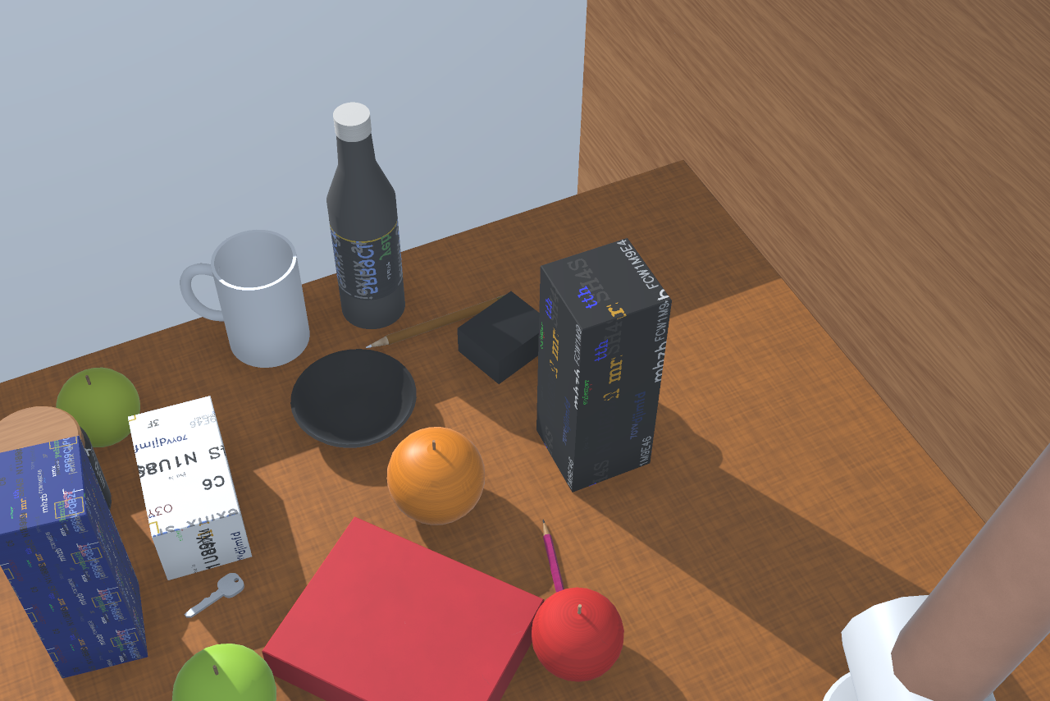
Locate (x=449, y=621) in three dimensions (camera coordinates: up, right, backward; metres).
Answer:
(-0.205, -0.057, -1.012)

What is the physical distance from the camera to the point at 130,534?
1.101 m

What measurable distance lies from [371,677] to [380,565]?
0.095 metres

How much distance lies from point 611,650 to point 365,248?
413 mm

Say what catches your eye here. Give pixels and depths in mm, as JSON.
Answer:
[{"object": "bowl", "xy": [353, 398], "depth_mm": 1191}, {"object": "block", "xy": [501, 337], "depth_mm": 1202}]

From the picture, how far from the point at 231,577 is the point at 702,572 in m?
0.378

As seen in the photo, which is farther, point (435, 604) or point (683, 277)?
point (683, 277)

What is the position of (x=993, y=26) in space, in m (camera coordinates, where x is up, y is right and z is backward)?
(0.738, 1.069, -3.058)

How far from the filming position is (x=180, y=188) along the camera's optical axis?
145.6 cm

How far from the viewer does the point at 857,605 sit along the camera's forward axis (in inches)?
41.89

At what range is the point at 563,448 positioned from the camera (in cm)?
111.3

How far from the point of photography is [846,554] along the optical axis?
3.591 feet

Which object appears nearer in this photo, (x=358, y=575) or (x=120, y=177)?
(x=358, y=575)

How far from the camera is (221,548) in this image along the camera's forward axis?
41.96 inches

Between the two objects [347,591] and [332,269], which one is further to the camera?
[332,269]

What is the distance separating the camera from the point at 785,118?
2841 millimetres

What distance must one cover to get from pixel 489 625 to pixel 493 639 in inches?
0.48

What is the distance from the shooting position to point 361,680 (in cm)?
98.0
